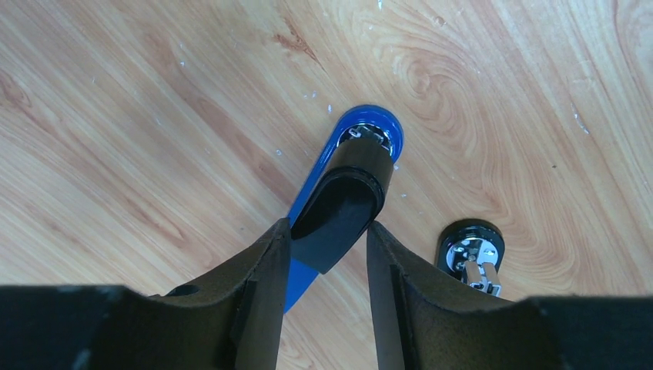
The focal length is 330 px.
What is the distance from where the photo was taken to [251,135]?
190mm

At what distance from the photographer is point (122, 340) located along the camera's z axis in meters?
0.032

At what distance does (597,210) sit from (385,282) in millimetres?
151

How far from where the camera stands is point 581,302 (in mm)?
34

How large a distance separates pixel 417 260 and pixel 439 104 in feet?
0.315

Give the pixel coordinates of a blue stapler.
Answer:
(316,186)

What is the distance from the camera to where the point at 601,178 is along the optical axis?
169 millimetres

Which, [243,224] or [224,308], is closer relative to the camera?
[224,308]

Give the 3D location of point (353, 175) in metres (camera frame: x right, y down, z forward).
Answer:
(0.008, -0.005, 0.126)

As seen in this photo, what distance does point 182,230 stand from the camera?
23.4 centimetres

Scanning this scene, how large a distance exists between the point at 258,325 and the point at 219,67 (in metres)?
0.144

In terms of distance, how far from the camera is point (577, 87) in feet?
0.496

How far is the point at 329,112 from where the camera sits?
176 mm

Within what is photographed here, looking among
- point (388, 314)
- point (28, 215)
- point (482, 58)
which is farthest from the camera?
point (28, 215)

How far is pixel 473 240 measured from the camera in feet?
0.616

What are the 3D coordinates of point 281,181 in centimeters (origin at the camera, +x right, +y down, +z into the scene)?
(-3.1, -0.4, 20.2)

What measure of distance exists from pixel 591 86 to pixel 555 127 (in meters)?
0.022

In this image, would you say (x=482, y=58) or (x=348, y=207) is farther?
(x=482, y=58)
